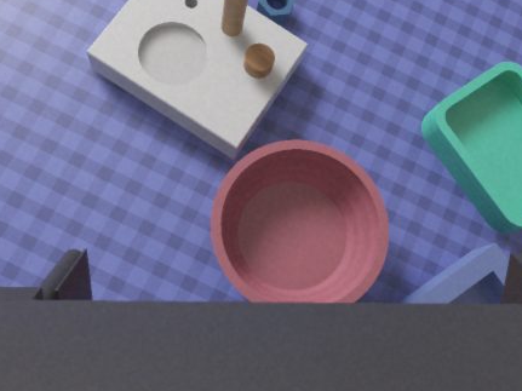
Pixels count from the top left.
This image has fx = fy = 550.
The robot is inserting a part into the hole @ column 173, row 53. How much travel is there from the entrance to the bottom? 0.003 meters.
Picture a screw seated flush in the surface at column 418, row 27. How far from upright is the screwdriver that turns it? 0 degrees.
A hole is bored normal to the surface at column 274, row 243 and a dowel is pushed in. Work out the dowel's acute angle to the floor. 90 degrees.
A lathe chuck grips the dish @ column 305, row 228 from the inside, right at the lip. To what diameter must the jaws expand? 0.066 meters.
